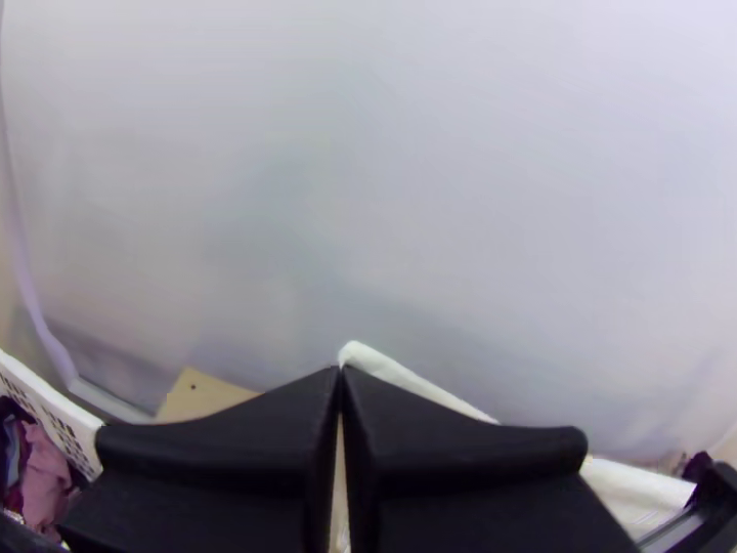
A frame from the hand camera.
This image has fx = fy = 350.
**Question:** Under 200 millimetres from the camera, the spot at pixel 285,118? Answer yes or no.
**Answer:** no

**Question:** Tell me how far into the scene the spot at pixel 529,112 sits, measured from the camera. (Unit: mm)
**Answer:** ~283 millimetres

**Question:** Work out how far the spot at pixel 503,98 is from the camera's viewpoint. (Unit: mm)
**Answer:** ~280 millimetres

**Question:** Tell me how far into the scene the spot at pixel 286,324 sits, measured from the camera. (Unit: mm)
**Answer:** ~457 millimetres

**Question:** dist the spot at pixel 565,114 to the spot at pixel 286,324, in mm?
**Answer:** ~415 millimetres

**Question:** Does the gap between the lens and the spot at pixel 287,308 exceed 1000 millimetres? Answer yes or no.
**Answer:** no

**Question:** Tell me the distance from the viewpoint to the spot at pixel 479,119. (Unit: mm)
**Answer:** ~294 millimetres

